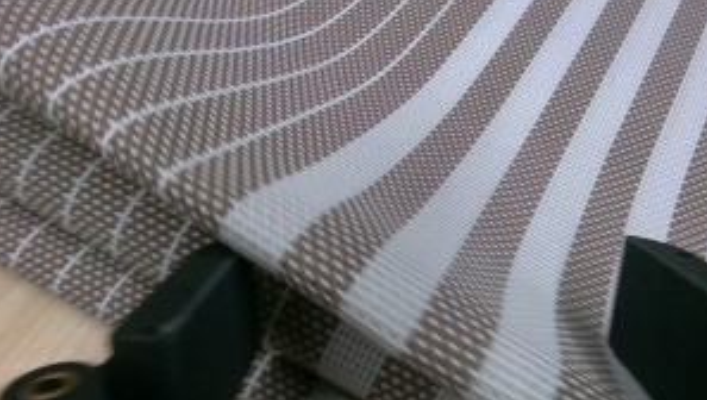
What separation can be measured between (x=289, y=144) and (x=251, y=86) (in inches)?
1.04

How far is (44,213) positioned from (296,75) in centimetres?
7.5

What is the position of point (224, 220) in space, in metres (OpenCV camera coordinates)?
(-0.020, 0.003, 0.083)

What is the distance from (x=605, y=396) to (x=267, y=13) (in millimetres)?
149

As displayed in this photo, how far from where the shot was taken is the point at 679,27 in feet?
0.60

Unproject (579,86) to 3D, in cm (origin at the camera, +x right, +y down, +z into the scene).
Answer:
(7.4, -3.7, 16.6)

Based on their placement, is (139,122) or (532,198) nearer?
(139,122)

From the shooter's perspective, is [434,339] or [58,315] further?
[58,315]

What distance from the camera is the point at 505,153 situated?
151 millimetres

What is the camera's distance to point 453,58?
0.17 meters

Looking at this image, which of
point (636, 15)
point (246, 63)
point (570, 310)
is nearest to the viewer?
point (570, 310)

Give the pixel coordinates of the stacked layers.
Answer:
(446, 246)

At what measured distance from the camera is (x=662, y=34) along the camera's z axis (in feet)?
0.59

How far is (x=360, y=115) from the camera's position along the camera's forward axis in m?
0.15

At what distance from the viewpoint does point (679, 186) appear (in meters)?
0.14

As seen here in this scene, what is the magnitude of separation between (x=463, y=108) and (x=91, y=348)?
12.0 cm

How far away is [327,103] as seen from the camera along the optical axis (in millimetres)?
151

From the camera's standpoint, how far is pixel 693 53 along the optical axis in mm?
176
